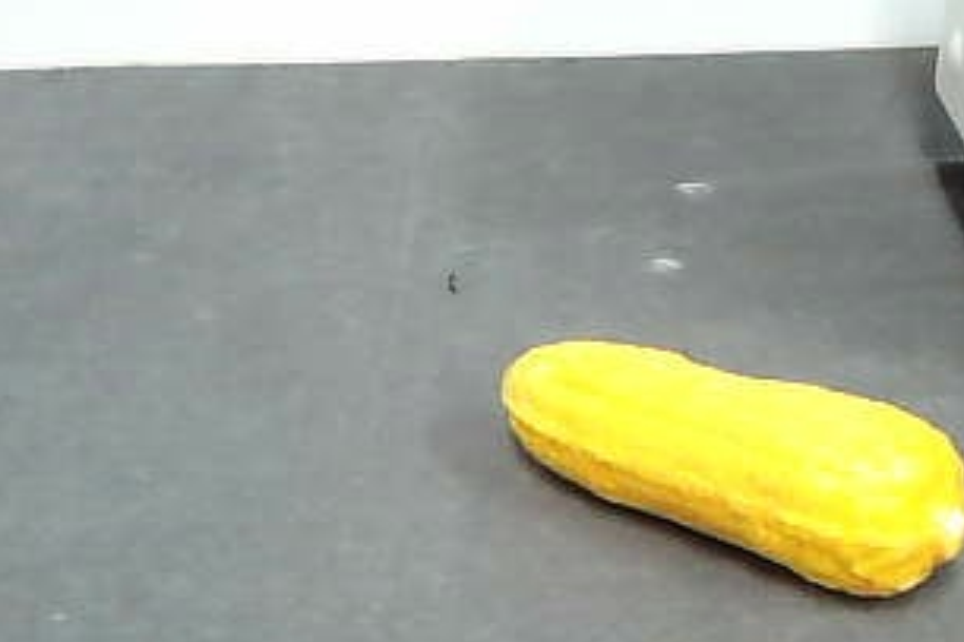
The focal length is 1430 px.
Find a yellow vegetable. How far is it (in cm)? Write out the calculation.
Position in the image: (839, 488)
Endpoints: (710, 533), (761, 380)
Span in pixels = √((761 − 710)² + (533 − 380)²) = 161 px
Actual span ≈ 4.0 cm
Depth = focal length × actual span / span in pixels = 1430 × 4.0 / 161 = 35.5 cm
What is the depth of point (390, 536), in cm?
37.4
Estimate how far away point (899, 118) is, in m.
0.641
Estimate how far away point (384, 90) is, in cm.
68.9
